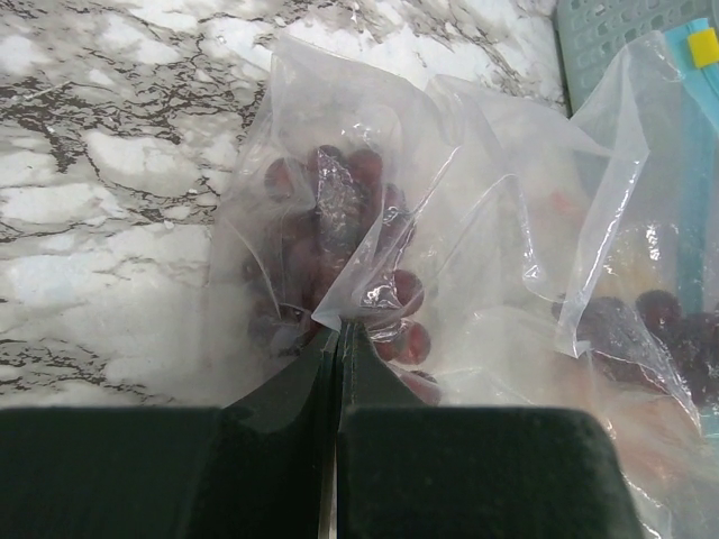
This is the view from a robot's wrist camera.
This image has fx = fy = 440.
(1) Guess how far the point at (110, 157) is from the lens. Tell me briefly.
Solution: Approximately 15.6 centimetres.
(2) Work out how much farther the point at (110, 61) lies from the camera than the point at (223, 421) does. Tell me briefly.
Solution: Roughly 12.7 centimetres farther from the camera.
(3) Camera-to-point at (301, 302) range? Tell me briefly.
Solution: 16.9 centimetres.
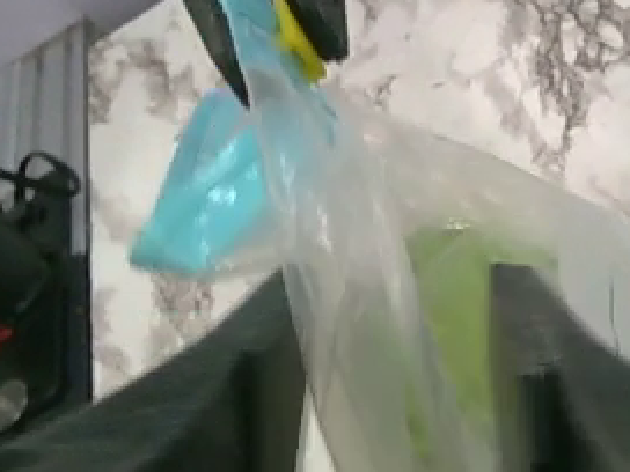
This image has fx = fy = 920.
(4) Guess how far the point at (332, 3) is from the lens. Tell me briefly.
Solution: Approximately 14.8 centimetres.
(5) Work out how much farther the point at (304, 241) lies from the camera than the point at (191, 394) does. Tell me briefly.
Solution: Roughly 2.9 centimetres farther from the camera.
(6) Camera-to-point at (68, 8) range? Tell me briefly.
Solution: 78.7 centimetres.
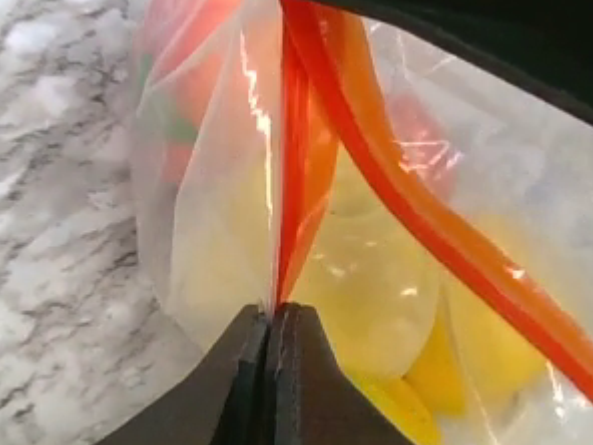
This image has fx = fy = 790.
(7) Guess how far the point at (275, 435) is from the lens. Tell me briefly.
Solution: Approximately 8.5 centimetres.
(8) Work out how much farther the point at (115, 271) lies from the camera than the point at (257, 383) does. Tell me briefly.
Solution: Roughly 18.6 centimetres farther from the camera.
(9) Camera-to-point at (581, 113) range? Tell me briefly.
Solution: 12.0 centimetres.
